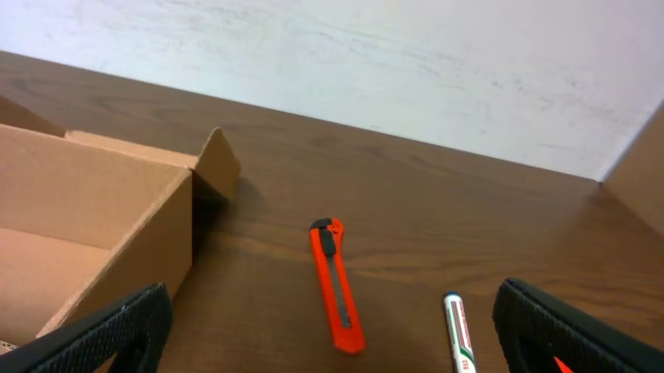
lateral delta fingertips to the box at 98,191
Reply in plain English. To be in line with the box at 98,191, the fingertips should slide 17.6 centimetres to the left.
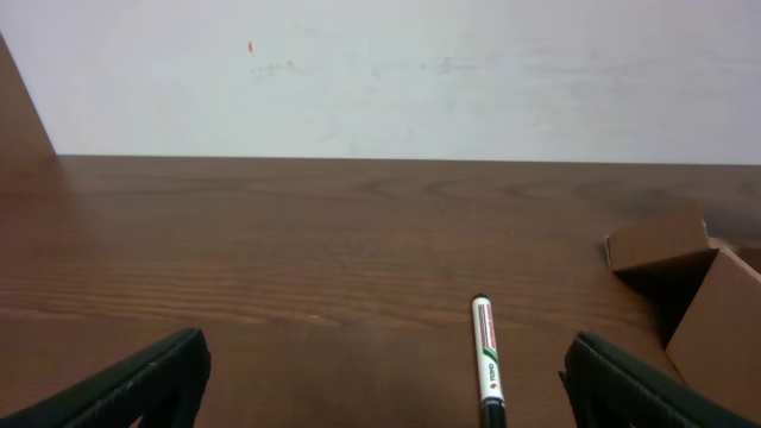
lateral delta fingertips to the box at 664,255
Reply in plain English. To be in line with the box at 664,255, the fingertips should slide 22.1 centimetres to the right.
